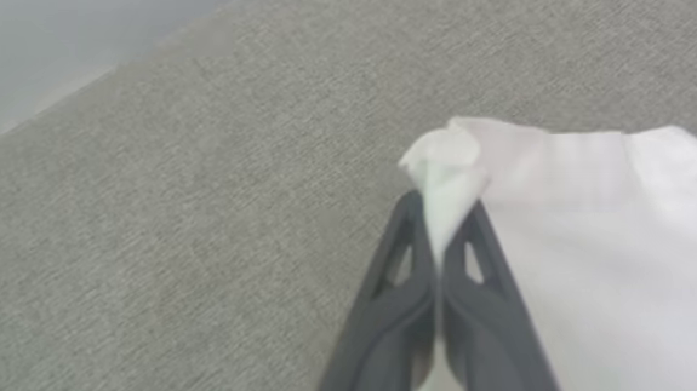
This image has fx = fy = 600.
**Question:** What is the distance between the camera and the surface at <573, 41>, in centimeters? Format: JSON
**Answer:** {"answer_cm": 25.9}

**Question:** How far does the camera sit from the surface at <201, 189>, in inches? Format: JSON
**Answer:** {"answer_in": 10.4}

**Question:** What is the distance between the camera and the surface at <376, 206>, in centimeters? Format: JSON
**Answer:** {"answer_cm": 24.4}

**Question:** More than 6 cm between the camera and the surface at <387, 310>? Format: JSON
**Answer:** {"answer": true}

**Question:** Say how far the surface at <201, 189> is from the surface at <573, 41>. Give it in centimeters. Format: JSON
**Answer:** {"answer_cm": 17.7}

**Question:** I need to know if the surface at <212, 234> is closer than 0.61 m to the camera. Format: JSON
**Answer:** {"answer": true}

